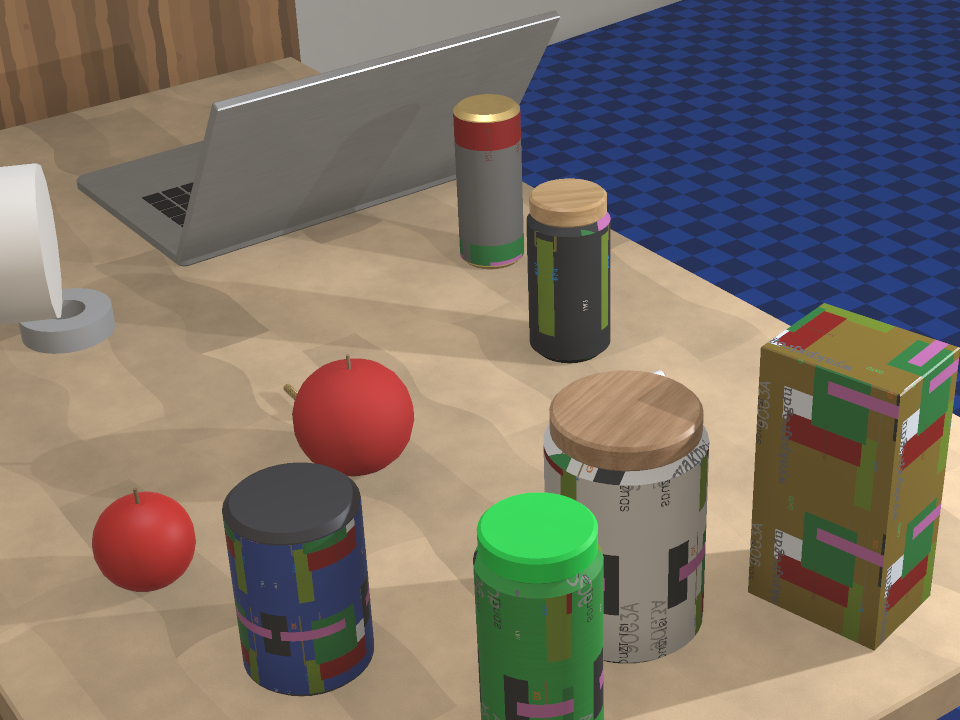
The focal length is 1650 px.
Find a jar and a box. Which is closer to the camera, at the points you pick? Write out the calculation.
Jar: pixel (539, 610), depth ≈ 77.9 cm
Box: pixel (850, 471), depth ≈ 87.8 cm
Depths: 77.9 < 87.8
Answer: jar
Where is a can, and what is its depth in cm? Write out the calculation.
Pixel: (489, 180)
Edges: (486, 94), (491, 268)
Span in the image = sqrt((491 - 486)^2 + (268 - 94)^2) = 174 px
Actual span ≈ 14.0 cm
Depth = focal length * actual span / span in the image = 1650 * 14.0 / 174 = 132.8 cm
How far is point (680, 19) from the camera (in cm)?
458.1
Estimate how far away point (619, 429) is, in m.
0.86
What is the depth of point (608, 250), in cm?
117.8
